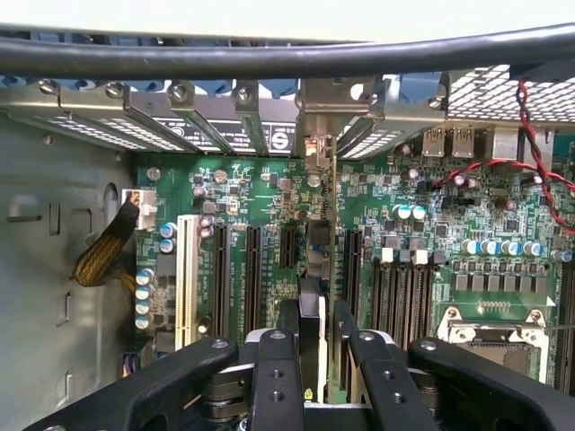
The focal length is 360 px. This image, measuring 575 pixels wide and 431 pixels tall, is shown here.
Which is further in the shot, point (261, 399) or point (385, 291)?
point (385, 291)

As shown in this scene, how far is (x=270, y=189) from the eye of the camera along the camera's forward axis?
0.732ft

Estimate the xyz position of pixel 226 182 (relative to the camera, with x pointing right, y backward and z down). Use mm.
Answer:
(-38, -223, -23)

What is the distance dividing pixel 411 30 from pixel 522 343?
237mm

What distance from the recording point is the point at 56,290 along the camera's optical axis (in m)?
0.16

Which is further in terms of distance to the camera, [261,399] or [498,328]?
[498,328]

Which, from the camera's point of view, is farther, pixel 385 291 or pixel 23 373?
pixel 385 291

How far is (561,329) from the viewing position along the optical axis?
228 millimetres

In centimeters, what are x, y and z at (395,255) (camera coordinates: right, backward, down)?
(6.6, -21.6, 2.2)

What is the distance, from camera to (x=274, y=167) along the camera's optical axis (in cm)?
22.3

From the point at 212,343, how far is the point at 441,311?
174 mm

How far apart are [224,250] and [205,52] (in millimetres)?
155

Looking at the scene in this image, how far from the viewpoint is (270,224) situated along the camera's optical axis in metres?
0.22

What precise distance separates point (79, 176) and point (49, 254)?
4.1 cm

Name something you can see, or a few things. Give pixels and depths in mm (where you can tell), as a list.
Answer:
- motherboard (431,224): 225 mm
- gpu (317,255)

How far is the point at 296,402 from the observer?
0.248 ft

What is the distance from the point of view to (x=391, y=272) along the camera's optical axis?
22.2cm

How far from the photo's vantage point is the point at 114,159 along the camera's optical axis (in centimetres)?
20.6
